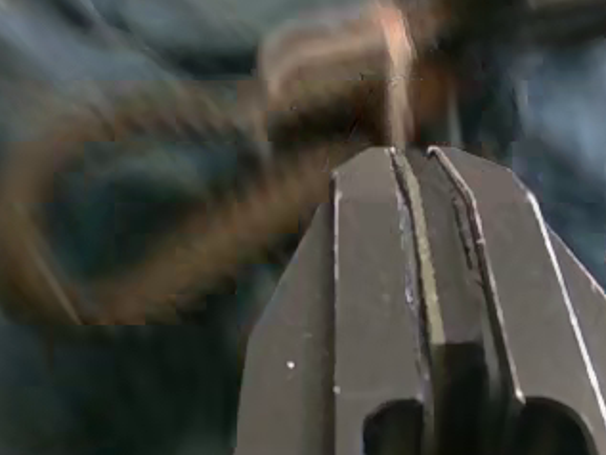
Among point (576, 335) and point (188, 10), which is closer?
point (576, 335)

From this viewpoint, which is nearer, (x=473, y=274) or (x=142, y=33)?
(x=473, y=274)

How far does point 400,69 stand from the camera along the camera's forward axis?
0.491 feet

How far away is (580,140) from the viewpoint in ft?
0.793

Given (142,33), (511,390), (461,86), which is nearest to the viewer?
(511,390)

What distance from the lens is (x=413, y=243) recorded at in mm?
71

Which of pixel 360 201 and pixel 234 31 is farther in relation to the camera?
pixel 234 31

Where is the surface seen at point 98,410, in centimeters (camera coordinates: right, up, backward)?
(-4.1, -3.6, -15.6)

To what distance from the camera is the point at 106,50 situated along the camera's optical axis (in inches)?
8.71

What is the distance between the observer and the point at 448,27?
0.534 feet

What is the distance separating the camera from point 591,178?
23.2 cm

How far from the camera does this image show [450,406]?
6.3 cm

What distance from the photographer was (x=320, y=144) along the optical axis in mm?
142

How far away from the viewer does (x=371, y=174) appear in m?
0.080

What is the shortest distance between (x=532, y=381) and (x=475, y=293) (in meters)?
0.011

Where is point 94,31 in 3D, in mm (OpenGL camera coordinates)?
(-63, 60, -228)

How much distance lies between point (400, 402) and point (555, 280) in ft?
0.063

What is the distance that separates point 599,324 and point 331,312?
0.076 ft

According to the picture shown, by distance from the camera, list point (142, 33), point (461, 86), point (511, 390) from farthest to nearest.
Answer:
point (142, 33) → point (461, 86) → point (511, 390)

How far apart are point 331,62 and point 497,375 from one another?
0.314 feet

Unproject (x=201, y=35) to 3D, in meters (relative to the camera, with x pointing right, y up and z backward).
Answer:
(-0.033, 0.063, -0.242)

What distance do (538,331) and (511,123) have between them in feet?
0.446
